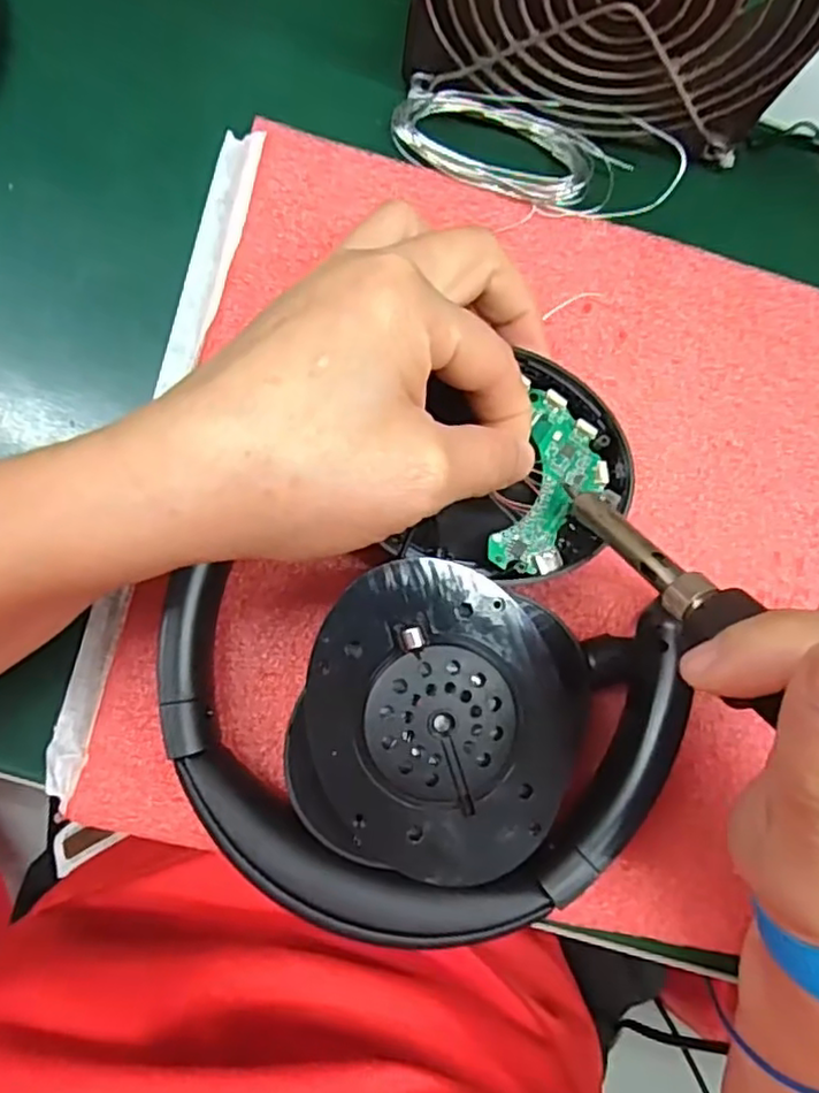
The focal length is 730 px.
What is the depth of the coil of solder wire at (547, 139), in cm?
24.8
